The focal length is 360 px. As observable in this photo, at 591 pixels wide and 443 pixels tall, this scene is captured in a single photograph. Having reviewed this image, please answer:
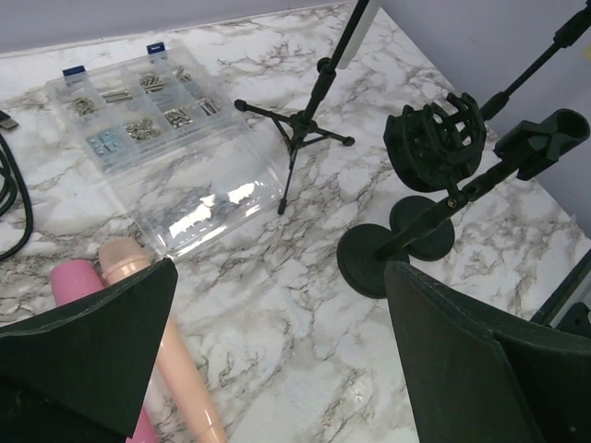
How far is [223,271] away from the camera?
1.450 ft

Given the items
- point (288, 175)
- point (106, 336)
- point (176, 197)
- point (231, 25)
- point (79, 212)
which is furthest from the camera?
point (231, 25)

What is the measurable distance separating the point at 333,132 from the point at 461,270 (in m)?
0.301

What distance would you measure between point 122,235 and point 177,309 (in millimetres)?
110

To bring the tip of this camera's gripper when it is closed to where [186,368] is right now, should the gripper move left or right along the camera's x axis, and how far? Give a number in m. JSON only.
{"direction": "left", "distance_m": 0.104}

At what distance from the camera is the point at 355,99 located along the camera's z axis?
65.9cm

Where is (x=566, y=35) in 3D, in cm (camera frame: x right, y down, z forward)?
(33.3, -23.6, 44.5)

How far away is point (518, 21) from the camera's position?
67.0 cm

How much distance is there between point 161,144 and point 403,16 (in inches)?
26.65

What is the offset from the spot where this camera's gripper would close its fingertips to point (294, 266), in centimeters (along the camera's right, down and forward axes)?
(0.1, 3.4, 32.5)

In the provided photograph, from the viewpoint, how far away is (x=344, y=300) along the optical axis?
1.558 feet

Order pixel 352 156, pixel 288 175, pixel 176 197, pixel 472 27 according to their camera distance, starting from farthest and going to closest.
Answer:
pixel 472 27 > pixel 352 156 > pixel 288 175 > pixel 176 197

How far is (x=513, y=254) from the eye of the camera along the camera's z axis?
0.610 m

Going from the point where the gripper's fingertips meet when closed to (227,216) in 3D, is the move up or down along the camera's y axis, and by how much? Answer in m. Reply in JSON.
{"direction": "up", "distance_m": 0.031}

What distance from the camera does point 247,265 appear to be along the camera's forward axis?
45.5cm

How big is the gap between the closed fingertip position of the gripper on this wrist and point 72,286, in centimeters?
29.1

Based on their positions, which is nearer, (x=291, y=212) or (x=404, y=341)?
(x=404, y=341)

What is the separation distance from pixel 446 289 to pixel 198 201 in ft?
1.333

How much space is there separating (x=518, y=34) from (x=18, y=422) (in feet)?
2.849

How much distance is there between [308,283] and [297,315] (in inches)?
1.75

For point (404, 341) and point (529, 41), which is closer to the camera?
point (404, 341)

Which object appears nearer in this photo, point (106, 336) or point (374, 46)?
point (106, 336)

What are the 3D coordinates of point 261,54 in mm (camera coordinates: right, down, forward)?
(-64, -301, 634)

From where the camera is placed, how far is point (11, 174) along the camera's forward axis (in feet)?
1.353

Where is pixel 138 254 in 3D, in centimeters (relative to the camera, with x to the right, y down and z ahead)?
(-16.7, 2.9, 37.5)

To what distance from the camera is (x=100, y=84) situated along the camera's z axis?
1.589 ft

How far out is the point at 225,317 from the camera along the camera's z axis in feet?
1.375
